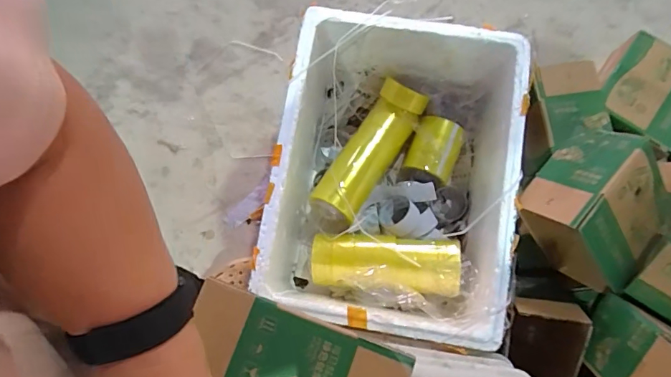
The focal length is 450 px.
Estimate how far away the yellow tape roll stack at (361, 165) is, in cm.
102.9
